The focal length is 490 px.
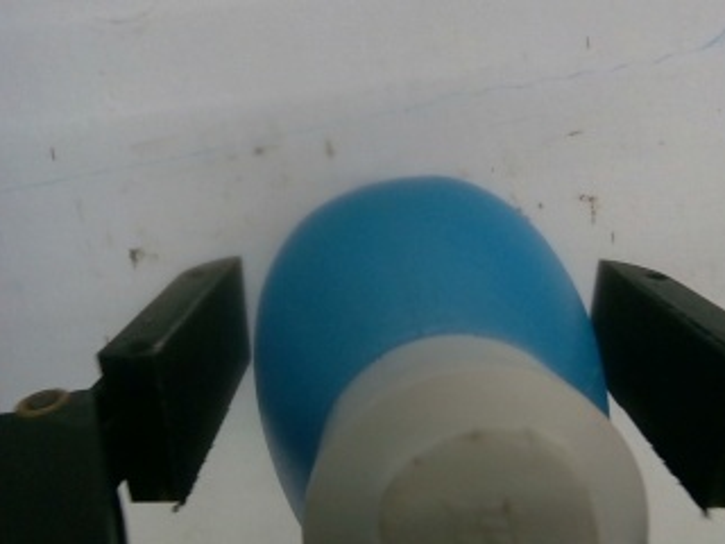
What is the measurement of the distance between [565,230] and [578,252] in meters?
0.013

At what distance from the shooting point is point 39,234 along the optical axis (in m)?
0.230

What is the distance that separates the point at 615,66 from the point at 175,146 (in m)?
0.202

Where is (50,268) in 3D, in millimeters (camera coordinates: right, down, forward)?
(-146, -2, 232)

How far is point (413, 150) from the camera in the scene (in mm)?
224

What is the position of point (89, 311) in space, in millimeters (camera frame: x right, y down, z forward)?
(-130, 19, 234)

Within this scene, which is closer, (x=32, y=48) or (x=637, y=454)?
(x=32, y=48)

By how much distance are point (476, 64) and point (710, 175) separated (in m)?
0.121

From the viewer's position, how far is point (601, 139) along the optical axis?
0.223 meters

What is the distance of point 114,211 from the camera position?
0.748 ft

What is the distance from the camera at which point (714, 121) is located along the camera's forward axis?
0.728ft

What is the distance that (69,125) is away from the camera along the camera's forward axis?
0.223 m

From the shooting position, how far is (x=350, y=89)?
8.69 inches

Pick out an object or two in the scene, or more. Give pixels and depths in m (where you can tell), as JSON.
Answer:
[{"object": "white cap", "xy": [422, 347]}, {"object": "white paper sheet", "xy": [456, 112], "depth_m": 0.222}]

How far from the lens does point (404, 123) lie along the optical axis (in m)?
0.223

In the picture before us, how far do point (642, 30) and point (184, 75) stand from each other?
0.206m

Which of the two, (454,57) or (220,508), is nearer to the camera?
(454,57)
